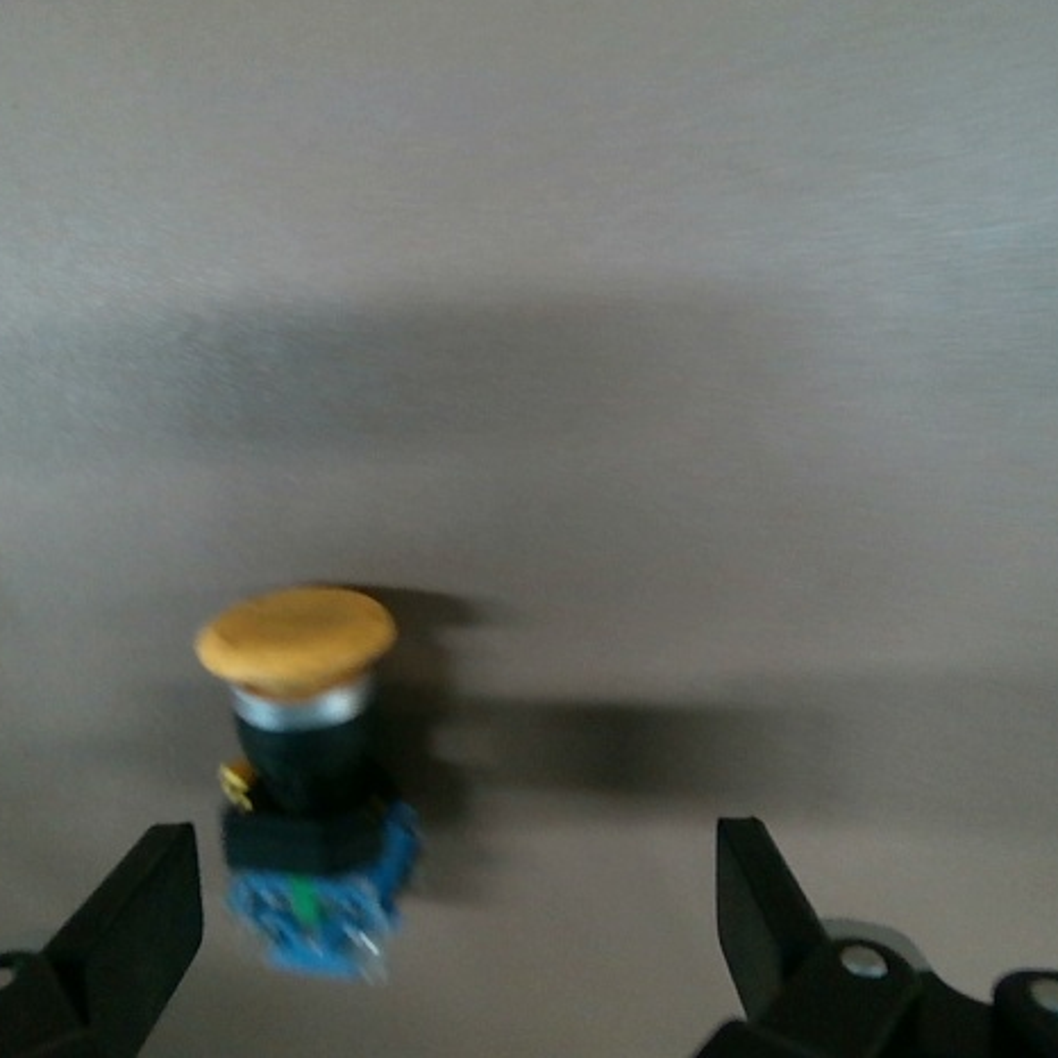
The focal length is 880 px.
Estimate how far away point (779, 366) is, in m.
0.170
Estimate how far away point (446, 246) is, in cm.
17.7
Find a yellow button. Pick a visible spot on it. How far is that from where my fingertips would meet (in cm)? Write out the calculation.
Where the fingertips would meet: pixel (458, 836), depth ≈ 16.4 cm
Yellow button: pixel (291, 643), depth ≈ 16.9 cm
Forward = object depth − fingertip depth = 16.9 − 16.4 = 0.5 cm
Right of the fingertips ≈ -3.2 cm
Down from the fingertips ≈ -3.5 cm
Total distance = √(forward² + right² + down²) = √(0.5² + (-3.2)² + (-3.5)²) = 4.8 cm
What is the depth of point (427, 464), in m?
0.187
